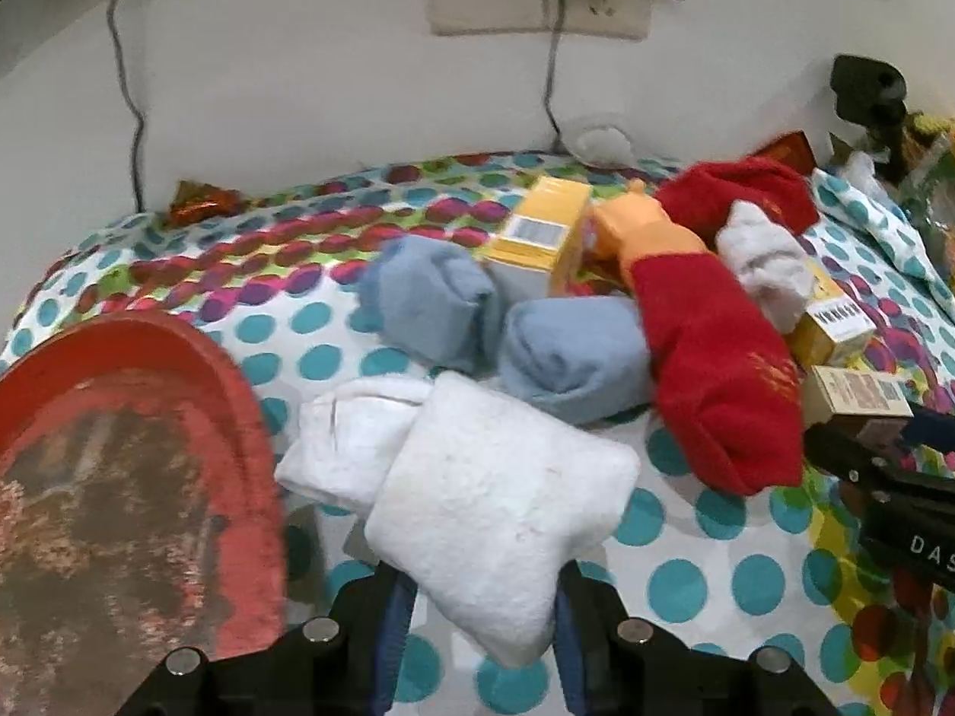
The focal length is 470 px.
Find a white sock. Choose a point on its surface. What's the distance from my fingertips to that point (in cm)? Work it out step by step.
Where the fingertips would meet: pixel (475, 537), depth ≈ 13.1 cm
White sock: pixel (496, 511), depth ≈ 9.0 cm
Ahead = object depth - fingertip depth = 9.0 - 13.1 = -4.1 cm
Right of the fingertips ≈ 0.4 cm
Down from the fingertips ≈ -1.6 cm
Straight-line distance = √(ahead² + right² + down²) = √((-4.1)² + 0.4² + (-1.6)²) = 4.4 cm
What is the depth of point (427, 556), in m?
0.089
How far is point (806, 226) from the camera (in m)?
0.209
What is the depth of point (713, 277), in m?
0.172
